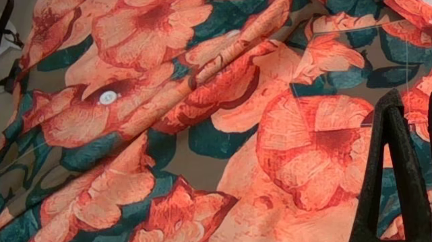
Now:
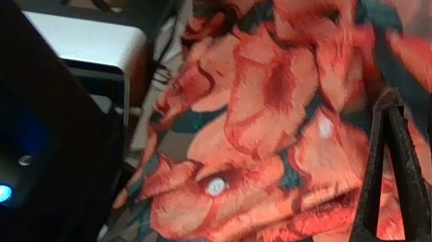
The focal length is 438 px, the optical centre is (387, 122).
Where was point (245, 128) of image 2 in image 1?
[119, 48]
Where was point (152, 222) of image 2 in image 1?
[49, 141]
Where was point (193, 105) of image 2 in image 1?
[59, 47]
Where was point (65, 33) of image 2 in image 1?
out of view
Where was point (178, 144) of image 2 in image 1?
[51, 79]
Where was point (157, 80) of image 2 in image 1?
[7, 42]
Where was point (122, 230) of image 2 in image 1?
[15, 159]
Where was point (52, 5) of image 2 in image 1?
out of view
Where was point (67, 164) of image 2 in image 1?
out of view
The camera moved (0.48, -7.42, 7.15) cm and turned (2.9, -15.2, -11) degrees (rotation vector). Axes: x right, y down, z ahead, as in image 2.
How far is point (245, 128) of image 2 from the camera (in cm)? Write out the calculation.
Match in image 1: (119, 48)
Lens distortion: small
With the camera's turn undone = (119, 48) rotated by (-2.9, 15.2, 11) degrees = (274, 44)
Parallax in y = 44 - 128 = -84 px
Pixels from centre = 44 - 122 = -78 px
Depth = (focal length · move down - pixels from centre · move ahead) / parallax = (438 · (-7.42) - (-78) · 7.15) / (-84) = (-3249.96 - (-557.7)) / (-84) = -2692.26 / (-84) = 32.1 cm
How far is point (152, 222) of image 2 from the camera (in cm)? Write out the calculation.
Match in image 1: (49, 141)
Lens distortion: small
With the camera's turn undone = (49, 141) rotated by (-2.9, 15.2, 11) degrees = (206, 113)
Parallax in y = 113 - 222 = -109 px
Pixels from centre = 113 - 122 = -9 px
Depth = (focal length · move down - pixels from centre · move ahead) / parallax = (438 · (-7.42) - (-9) · 7.15) / (-109) = (-3249.96 - (-64.35)) / (-109) = -3185.61 / (-109) = 29.2 cm
